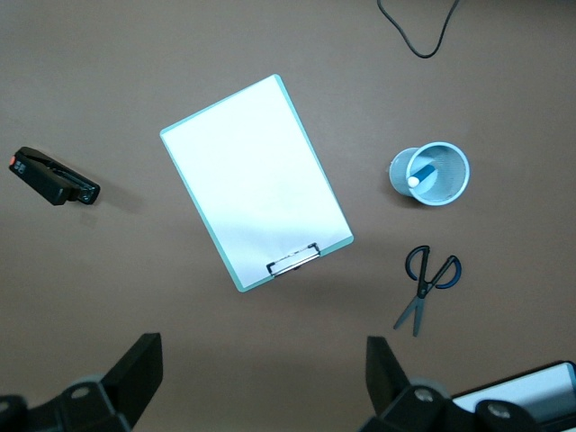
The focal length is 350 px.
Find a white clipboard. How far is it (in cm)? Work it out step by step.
Position in the image: (243, 155)
Edges: (218, 102), (298, 267)
Size in pixels = √((298 − 218)² + (267 − 102)²) = 183 px
True size ≈ 30.7 cm
Depth = focal length × true size ÷ size in pixels = 350 × 30.7 ÷ 183 = 58.7 cm
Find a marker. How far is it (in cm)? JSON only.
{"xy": [415, 179], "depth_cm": 47.2}
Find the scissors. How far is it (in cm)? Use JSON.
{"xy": [425, 287], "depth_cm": 60.5}
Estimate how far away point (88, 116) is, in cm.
58.4
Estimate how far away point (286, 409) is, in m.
0.641
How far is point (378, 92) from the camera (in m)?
0.571
